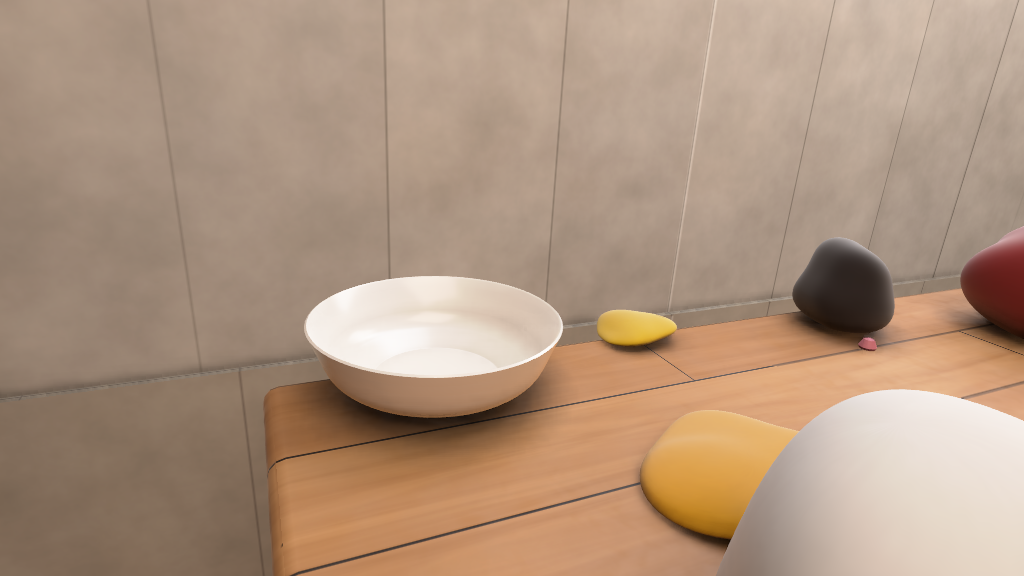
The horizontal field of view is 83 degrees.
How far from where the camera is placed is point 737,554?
249 mm

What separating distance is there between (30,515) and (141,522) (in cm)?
15.5

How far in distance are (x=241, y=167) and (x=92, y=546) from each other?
692 millimetres

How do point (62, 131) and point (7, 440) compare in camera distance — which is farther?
point (7, 440)

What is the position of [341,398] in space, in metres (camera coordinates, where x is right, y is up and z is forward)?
(-0.158, -0.103, 0.543)

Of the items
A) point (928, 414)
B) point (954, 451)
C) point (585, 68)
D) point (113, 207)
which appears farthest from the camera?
point (585, 68)

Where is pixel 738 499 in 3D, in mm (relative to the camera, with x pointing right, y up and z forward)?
(157, -147, 406)

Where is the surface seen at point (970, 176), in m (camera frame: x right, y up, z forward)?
(1.282, 0.312, 1.632)

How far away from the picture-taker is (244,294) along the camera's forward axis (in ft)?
3.159

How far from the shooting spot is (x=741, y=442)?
472mm

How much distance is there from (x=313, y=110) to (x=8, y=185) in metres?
0.416

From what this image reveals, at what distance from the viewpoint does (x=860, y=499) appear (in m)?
0.194

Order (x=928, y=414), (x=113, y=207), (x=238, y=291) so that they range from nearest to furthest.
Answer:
(x=928, y=414) < (x=113, y=207) < (x=238, y=291)

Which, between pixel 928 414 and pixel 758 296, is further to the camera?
pixel 758 296

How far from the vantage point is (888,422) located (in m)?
0.224

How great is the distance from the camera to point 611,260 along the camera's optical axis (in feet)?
4.056

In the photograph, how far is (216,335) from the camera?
3.171 feet

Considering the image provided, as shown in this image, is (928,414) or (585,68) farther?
(585,68)

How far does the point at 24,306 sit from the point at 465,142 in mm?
709

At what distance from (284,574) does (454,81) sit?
2.689ft

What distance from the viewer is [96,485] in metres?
0.955

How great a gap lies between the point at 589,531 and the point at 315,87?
2.563 ft

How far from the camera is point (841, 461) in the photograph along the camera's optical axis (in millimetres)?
213
